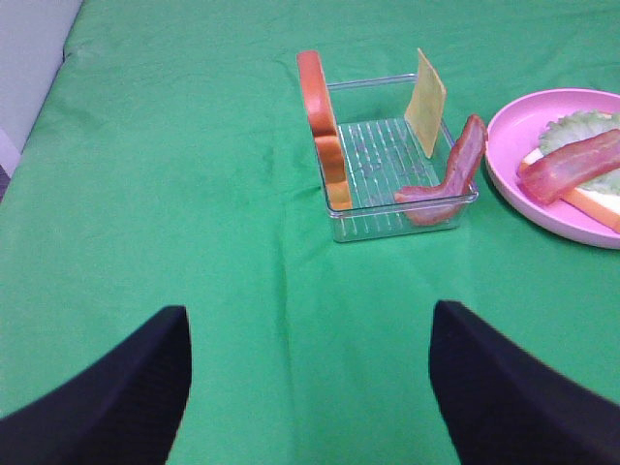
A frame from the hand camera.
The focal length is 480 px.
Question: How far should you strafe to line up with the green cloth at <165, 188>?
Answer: Left: 14.4cm

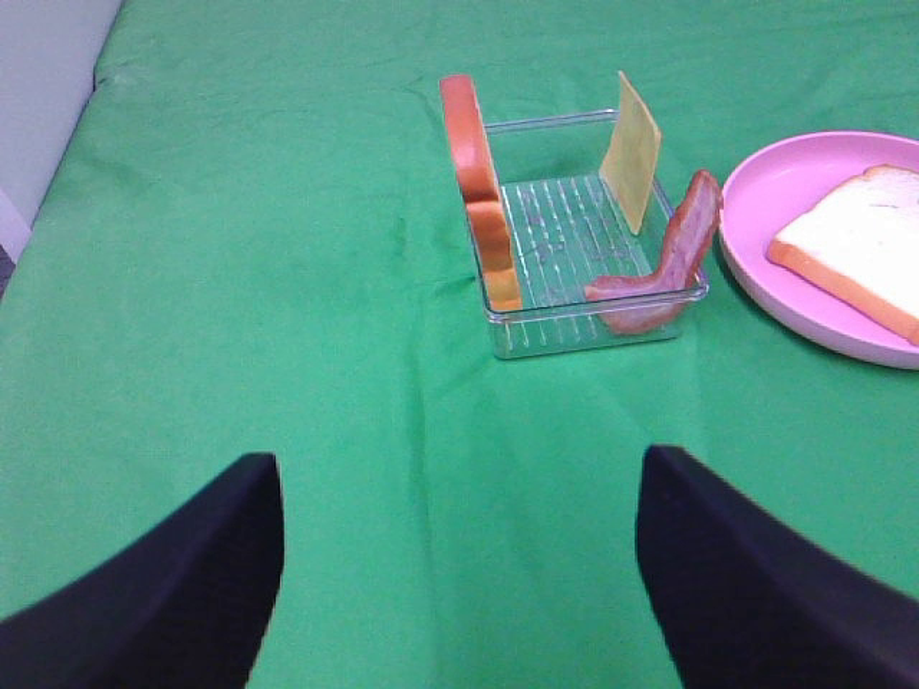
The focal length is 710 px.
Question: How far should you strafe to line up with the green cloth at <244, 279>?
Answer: Left: 14.4cm

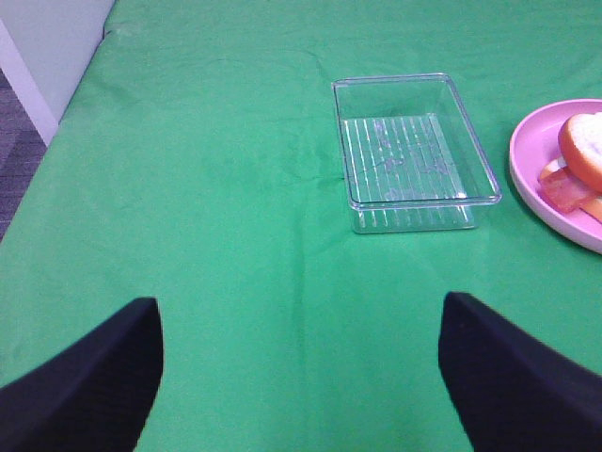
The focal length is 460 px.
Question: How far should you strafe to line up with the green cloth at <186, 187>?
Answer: Left: 11.3cm

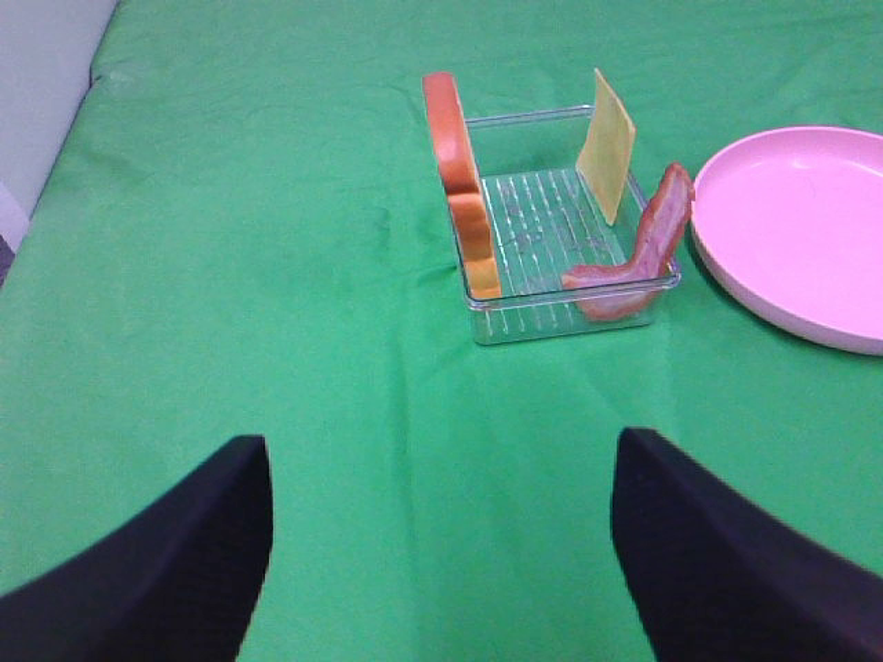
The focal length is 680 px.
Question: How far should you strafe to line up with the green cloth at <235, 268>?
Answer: Left: 14.4cm

